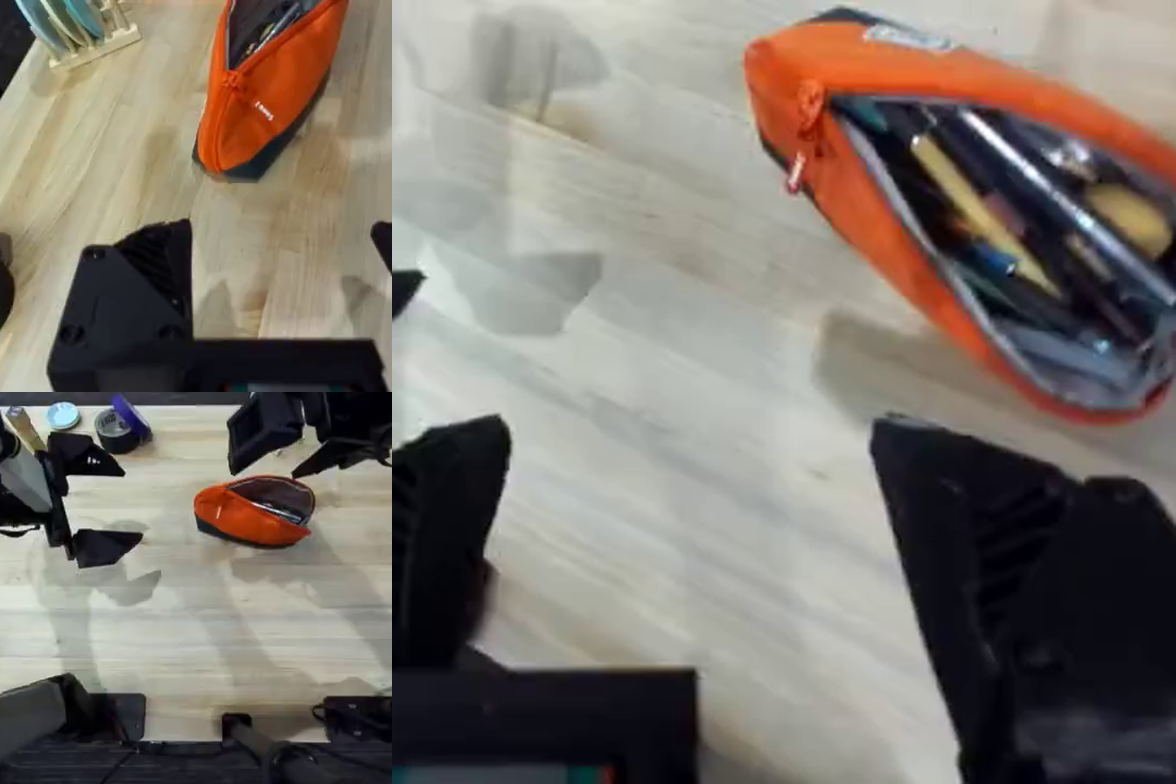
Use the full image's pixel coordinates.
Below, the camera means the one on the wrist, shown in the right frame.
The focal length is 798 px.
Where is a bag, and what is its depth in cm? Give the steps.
Location: (852, 109)
Endpoints: (911, 300), (1066, 88)
Apparent size = √((1066 - 911)² + (300 - 88)²) = 263 px
True size ≈ 9.5 cm
Distance from the camera = focal length · true size / apparent size = 798 · 9.5 / 263 = 28.8 cm
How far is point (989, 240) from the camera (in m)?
0.343
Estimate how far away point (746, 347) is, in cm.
44.3
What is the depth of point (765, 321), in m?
0.436
